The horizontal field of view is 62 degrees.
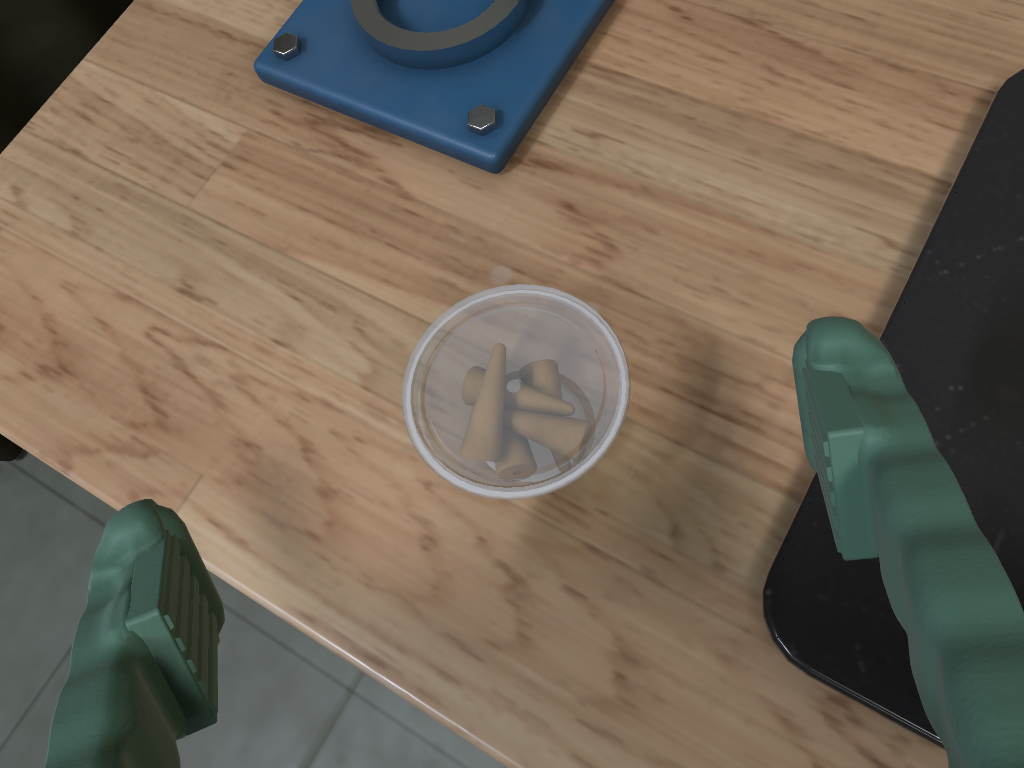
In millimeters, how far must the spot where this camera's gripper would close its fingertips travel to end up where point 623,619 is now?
97

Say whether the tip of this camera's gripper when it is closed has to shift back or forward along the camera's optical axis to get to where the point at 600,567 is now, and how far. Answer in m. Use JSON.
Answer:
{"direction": "forward", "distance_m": 0.082}

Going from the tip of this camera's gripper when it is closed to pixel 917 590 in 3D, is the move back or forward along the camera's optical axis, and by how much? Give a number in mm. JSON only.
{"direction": "back", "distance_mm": 74}

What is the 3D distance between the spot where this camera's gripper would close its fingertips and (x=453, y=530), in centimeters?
9.8

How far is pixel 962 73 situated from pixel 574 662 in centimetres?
24.8

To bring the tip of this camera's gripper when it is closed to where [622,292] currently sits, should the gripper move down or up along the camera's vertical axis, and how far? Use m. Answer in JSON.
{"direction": "up", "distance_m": 0.051}

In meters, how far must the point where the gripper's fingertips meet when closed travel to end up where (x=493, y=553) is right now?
0.095

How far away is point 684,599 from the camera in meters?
0.250

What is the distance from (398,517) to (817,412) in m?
0.162

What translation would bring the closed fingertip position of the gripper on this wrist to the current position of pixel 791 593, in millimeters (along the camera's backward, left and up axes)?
(-53, -79, -38)

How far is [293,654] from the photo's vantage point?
1.177 meters

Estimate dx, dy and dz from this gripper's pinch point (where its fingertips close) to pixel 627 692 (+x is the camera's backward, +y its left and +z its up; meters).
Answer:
(-0.067, -0.036, -0.070)

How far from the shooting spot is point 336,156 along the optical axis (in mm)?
334

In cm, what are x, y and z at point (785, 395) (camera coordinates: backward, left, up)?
(-26.9, -8.7, -0.4)

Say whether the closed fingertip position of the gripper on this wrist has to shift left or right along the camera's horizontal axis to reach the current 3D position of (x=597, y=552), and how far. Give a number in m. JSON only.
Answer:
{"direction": "right", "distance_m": 0.029}

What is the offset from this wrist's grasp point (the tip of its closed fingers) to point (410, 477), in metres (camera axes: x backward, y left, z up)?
(-0.102, 0.030, -0.012)

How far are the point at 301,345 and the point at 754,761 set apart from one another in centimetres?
19.8

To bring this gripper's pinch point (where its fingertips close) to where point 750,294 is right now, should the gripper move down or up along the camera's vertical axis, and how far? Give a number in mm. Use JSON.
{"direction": "up", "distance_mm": 49}

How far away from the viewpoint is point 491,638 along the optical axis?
25.4 centimetres

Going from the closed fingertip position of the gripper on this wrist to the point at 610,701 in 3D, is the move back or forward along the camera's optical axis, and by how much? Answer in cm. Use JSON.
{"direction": "forward", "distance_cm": 6.7}
